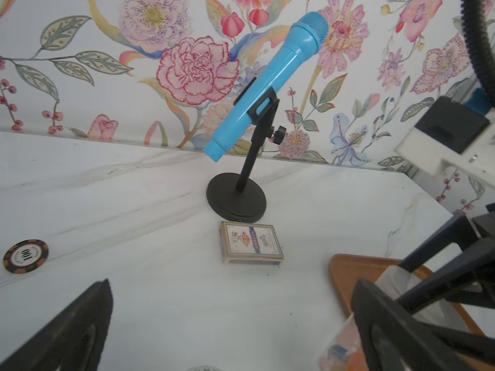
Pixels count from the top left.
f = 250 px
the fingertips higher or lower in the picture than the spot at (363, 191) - lower
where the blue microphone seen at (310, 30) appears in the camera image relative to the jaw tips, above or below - above
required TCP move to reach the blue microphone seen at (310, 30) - 4.0 in right; 2.9 in up; 11.8 in forward
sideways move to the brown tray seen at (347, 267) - 7.3 in right
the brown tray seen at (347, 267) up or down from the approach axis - down
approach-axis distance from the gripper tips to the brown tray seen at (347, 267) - 8.8 in
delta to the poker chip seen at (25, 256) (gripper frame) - 9.2 in left; 5.4 in down; 5.6 in forward
